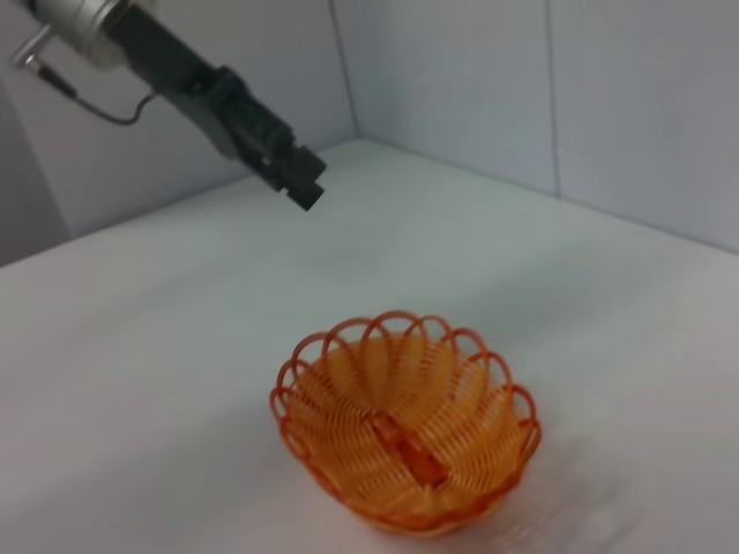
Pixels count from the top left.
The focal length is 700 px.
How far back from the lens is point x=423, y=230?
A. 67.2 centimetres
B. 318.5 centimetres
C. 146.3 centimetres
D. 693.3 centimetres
A. 67.2 centimetres

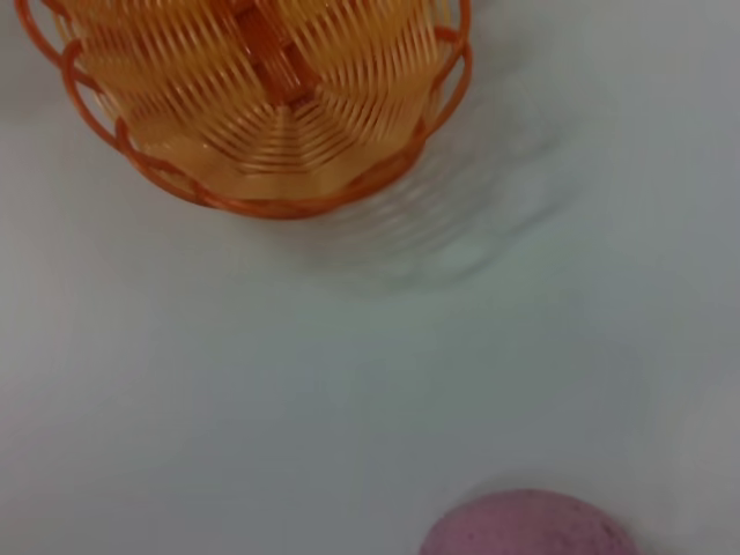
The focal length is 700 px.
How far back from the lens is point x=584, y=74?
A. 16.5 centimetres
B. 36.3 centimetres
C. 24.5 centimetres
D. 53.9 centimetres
C. 24.5 centimetres

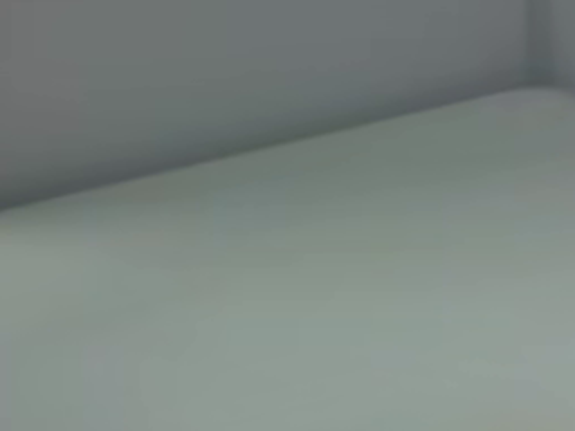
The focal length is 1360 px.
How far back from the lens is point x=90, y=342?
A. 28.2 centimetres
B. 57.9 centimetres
B. 57.9 centimetres

